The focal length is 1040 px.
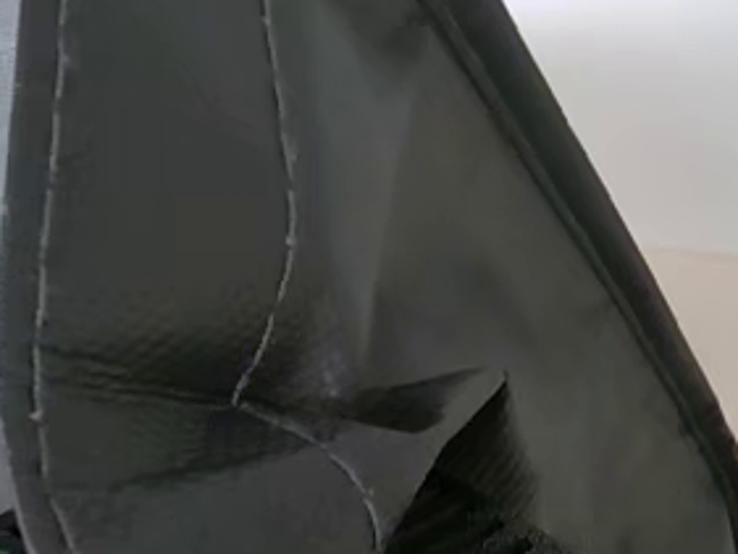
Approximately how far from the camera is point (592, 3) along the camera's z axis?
0.42m

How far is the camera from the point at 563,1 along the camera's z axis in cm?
42.2

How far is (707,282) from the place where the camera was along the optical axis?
0.49 m

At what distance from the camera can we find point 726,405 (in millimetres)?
448

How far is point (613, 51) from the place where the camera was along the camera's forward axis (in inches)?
16.98
